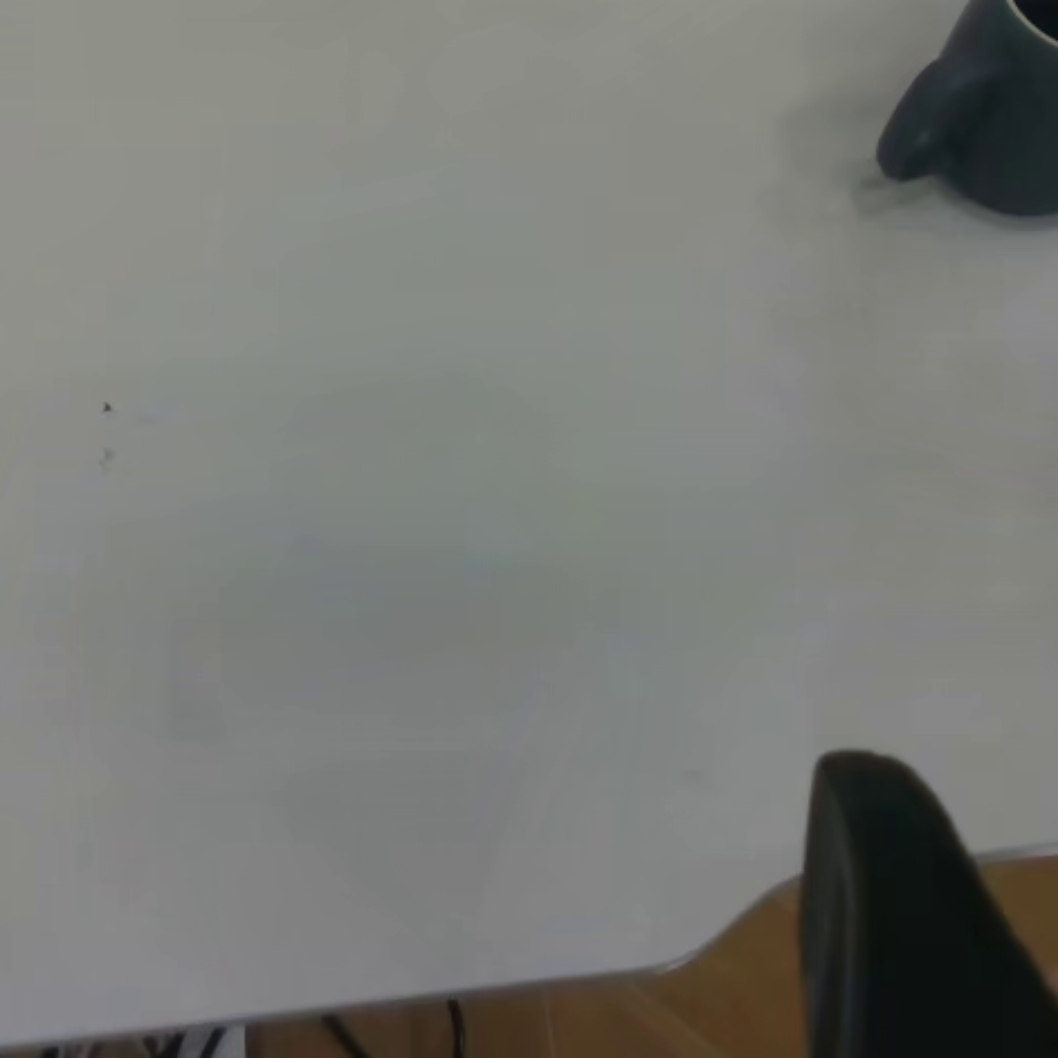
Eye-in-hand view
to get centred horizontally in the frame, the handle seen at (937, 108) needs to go left.
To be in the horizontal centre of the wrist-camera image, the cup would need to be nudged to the left.
